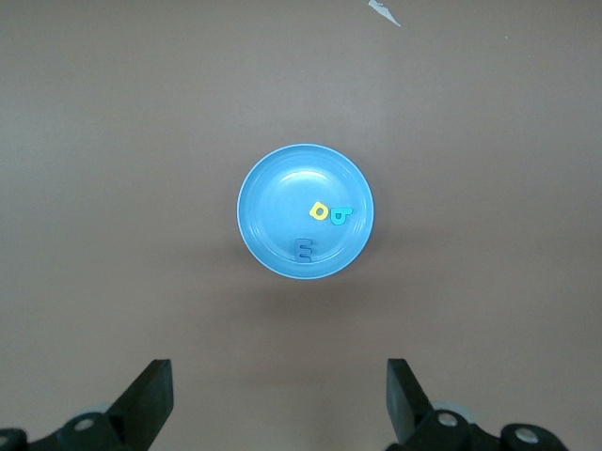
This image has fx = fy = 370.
Determine whether the spot at pixel (540, 52) or the spot at pixel (78, 323) is closer to the camera.
The spot at pixel (540, 52) is nearer the lens.
